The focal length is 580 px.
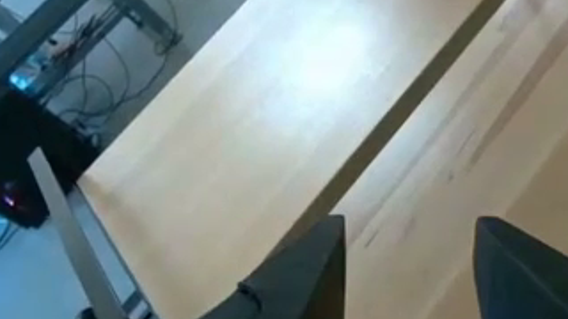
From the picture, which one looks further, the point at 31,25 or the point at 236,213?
the point at 31,25

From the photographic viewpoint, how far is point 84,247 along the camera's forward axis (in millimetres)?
273

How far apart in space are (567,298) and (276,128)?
23.9cm

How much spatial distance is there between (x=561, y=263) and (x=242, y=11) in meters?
0.360

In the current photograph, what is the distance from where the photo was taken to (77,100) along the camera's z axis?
2.925 meters

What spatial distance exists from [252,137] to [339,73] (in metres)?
0.057

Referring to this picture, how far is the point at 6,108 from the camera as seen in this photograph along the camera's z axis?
7.968 ft

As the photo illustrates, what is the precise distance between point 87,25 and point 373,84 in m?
2.892

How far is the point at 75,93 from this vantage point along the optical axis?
2948 mm

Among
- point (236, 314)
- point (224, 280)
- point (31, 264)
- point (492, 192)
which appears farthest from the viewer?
point (31, 264)

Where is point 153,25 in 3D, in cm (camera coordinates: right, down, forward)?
(-61.7, -65.0, 287.5)

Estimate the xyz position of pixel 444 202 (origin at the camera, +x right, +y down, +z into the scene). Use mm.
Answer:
(112, 30, 390)

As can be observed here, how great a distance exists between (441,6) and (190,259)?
0.173 meters

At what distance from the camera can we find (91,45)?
2900 millimetres

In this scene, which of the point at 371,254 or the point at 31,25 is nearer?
the point at 371,254

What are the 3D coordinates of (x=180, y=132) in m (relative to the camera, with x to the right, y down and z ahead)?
(-0.061, -0.017, 0.361)

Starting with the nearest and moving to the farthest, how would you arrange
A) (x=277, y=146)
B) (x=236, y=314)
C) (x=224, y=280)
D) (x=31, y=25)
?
(x=236, y=314)
(x=224, y=280)
(x=277, y=146)
(x=31, y=25)

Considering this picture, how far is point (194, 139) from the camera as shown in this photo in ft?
1.136

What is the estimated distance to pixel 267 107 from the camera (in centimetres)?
31.9

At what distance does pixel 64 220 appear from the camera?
0.299 metres

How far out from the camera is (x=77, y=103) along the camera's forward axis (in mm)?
2906

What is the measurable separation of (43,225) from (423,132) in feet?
7.523

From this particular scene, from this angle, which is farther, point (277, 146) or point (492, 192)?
point (492, 192)
